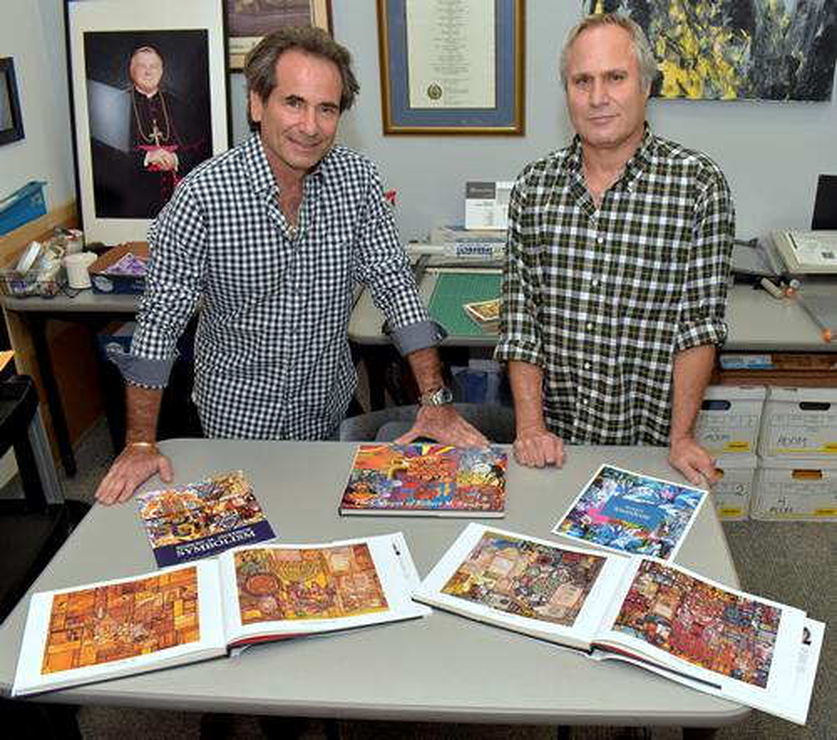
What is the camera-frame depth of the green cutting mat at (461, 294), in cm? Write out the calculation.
Opposite edges: (430, 297), (499, 297)
True span parallel to the image plane ≈ 23.8 cm
Span in the image = 499 - 430 = 69 px
Focal length ≈ 740 px
Depth = focal length · true span / span in the image = 740 · 23.8 / 69 = 255.2 cm
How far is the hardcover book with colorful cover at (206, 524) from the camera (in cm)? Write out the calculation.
Opposite edges: (147, 533), (260, 506)
True span parallel to the image plane ≈ 22.1 cm
Span in the image = √((260 - 147)² + (533 - 506)²) = 116 px
Depth = focal length · true span / span in the image = 740 · 22.1 / 116 = 141.0 cm
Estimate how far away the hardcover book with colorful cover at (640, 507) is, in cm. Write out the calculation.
Opposite edges: (553, 531), (707, 492)
True span parallel to the image plane ≈ 29.8 cm
Span in the image = √((707 - 553)² + (531 - 492)²) = 159 px
Depth = focal length · true span / span in the image = 740 · 29.8 / 159 = 138.7 cm
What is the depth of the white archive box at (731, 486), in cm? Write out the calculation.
Opposite edges: (736, 453), (728, 520)
True span parallel to the image plane ≈ 24.0 cm
Span in the image = √((736 - 728)² + (520 - 453)²) = 67 px
Depth = focal length · true span / span in the image = 740 · 24.0 / 67 = 265.1 cm
